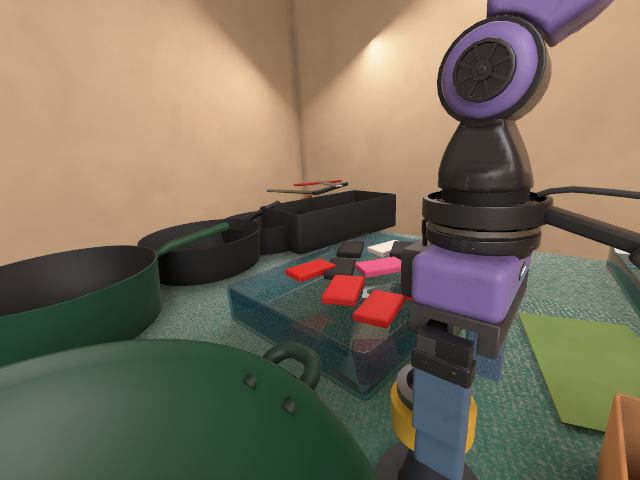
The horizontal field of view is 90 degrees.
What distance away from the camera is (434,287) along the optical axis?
0.578ft

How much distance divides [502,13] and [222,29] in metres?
1.972

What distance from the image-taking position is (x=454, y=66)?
16.3 cm

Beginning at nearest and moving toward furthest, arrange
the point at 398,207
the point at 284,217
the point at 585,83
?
1. the point at 284,217
2. the point at 585,83
3. the point at 398,207

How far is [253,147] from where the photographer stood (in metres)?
1.982

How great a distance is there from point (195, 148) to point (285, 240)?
3.261 feet

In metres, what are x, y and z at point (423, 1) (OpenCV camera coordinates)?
(0.510, -1.176, 1.565)

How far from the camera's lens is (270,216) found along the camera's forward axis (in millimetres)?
1090

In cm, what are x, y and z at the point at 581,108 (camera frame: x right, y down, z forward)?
(107.3, -53.9, 130.2)

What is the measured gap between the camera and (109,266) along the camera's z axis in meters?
0.790

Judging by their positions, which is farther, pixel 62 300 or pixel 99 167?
pixel 99 167

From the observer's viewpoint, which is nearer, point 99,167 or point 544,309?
point 544,309

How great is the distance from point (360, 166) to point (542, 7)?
1927mm

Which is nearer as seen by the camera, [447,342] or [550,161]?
[447,342]

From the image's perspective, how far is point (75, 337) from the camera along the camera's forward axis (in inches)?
19.95

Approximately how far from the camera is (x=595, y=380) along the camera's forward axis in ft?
1.386

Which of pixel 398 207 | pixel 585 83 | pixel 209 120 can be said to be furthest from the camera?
pixel 398 207

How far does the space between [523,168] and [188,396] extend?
1.111ft

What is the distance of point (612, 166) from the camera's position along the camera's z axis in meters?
1.287

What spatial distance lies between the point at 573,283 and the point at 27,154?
1779 mm

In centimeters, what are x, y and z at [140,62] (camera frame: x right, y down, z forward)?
(-81.2, -80.3, 143.6)

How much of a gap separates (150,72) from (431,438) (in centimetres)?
178.3

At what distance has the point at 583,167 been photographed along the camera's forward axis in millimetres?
1344
